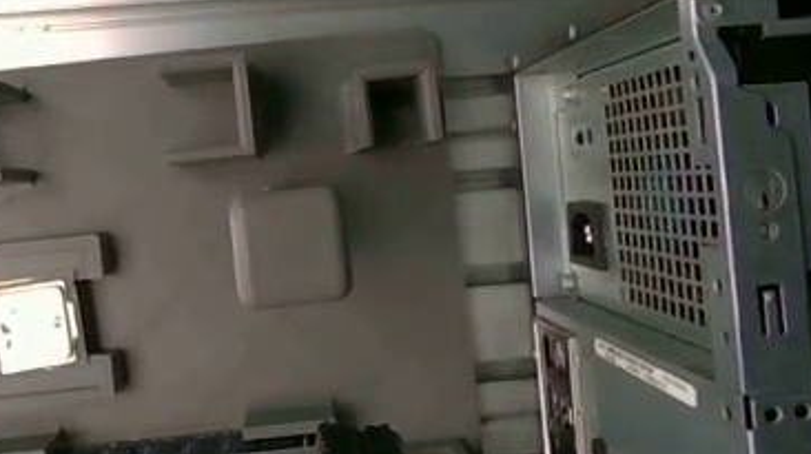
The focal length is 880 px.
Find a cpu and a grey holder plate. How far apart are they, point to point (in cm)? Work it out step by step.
Cpu: at (34, 328), depth ≈ 34.3 cm
Grey holder plate: at (326, 351), depth ≈ 35.7 cm
Difference across the image ≈ 11.6 cm
Depth difference = 35.7 - 34.3 = 1.4 cm
Distance = sqrt(difference across the image^2 + depth difference^2) = sqrt(11.6^2 + 1.4^2) = 11.7 cm
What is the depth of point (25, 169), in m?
0.359
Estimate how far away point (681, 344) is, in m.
0.247
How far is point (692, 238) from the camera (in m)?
0.242
